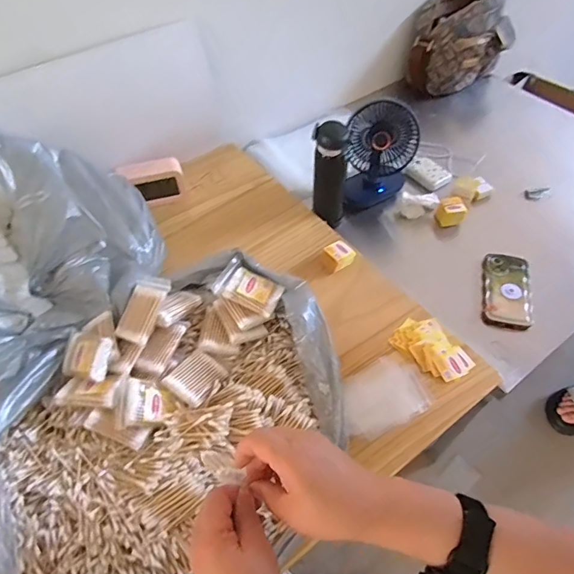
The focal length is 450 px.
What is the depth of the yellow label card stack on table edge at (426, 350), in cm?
71.6
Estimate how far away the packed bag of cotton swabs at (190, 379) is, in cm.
58.5
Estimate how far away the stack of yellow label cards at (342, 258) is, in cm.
80.7
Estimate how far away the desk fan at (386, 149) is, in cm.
95.3
